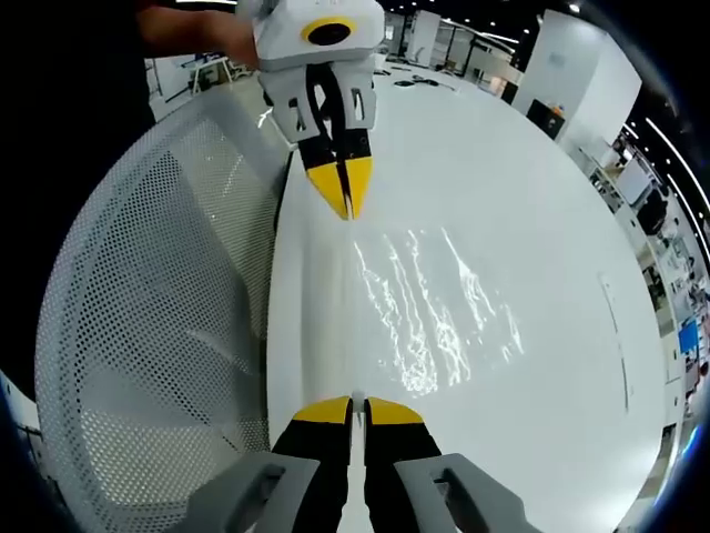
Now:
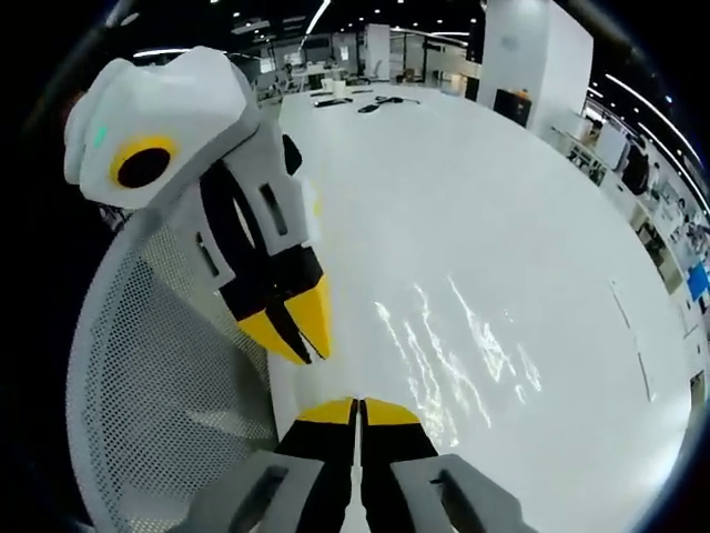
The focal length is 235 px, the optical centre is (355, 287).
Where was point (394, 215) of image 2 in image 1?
[408, 171]
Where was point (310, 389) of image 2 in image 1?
[297, 298]
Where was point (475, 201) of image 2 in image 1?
[487, 180]
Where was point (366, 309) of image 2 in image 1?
[367, 238]
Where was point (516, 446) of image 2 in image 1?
[491, 410]
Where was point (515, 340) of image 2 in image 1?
[503, 304]
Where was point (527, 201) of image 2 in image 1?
[537, 197]
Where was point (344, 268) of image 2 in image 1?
hidden
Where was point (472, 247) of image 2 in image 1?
[476, 214]
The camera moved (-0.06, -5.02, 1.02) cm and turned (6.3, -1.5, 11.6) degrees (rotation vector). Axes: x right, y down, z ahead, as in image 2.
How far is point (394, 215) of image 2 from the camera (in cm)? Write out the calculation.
Same point in image 1: (408, 171)
Lens distortion: too large to triangulate
Depth ≈ 32.6 cm
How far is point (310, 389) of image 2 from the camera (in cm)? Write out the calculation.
Same point in image 1: (297, 298)
Lens distortion: too large to triangulate
Depth ≈ 20.0 cm
